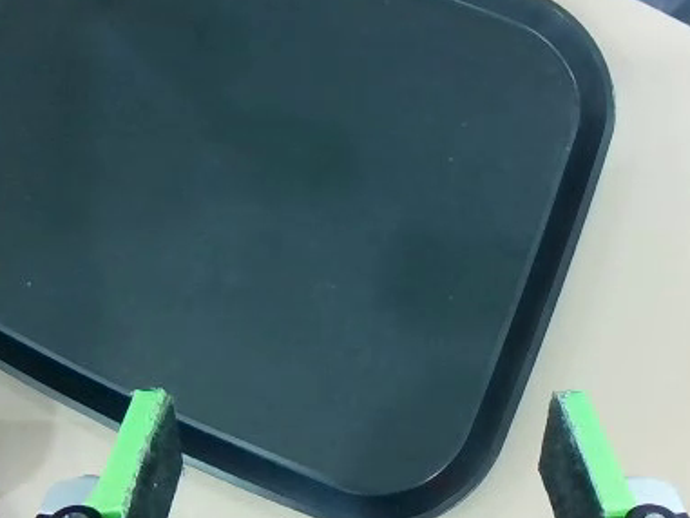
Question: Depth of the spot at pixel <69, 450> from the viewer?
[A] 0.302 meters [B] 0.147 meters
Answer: A

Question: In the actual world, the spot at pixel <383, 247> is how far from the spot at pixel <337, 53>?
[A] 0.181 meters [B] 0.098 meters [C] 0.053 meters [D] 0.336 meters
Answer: B

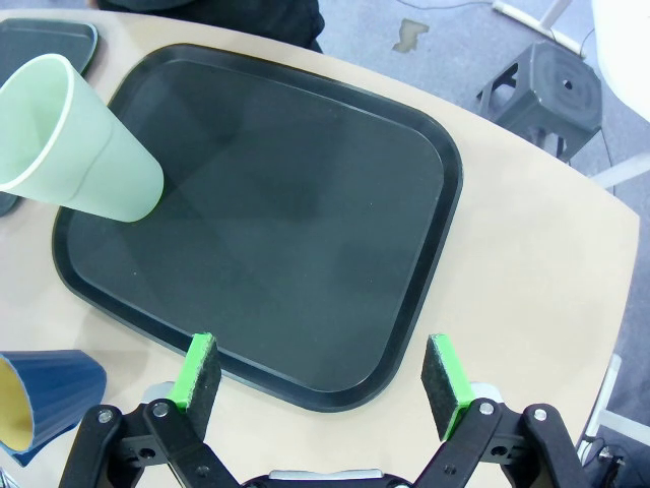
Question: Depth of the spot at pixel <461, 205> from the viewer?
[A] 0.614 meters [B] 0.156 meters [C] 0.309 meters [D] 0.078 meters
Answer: C

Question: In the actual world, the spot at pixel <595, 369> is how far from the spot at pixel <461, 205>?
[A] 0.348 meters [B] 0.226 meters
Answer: B

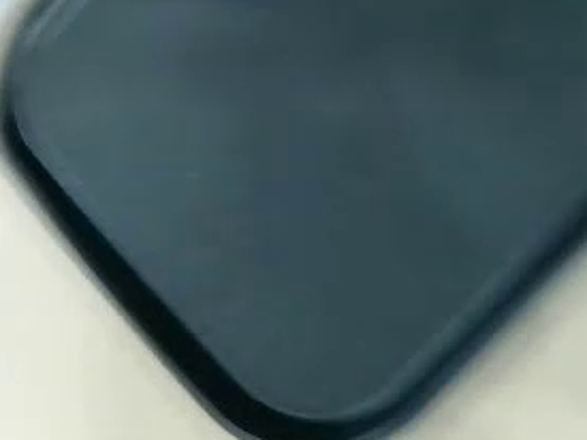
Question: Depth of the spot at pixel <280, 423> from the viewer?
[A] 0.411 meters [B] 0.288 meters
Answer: B

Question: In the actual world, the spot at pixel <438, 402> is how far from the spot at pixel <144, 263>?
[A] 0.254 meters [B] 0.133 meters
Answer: B

